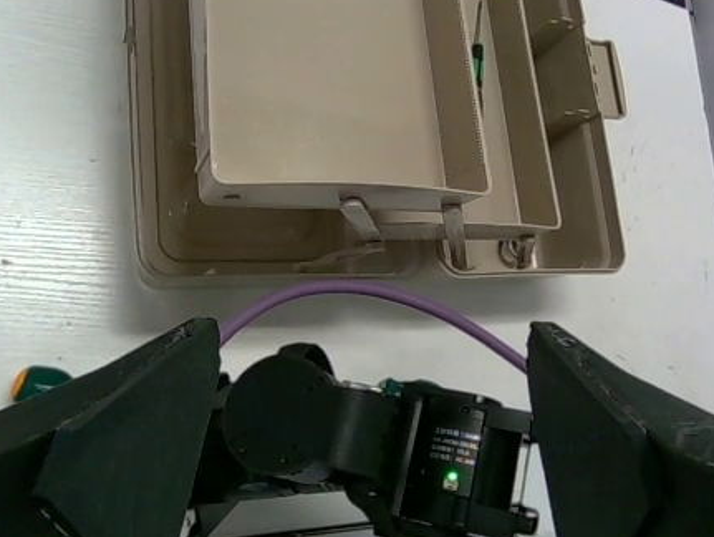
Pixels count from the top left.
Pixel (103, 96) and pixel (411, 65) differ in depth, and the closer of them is pixel (411, 65).
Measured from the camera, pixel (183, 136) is 560 millimeters away.
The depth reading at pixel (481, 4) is 568 millimeters.
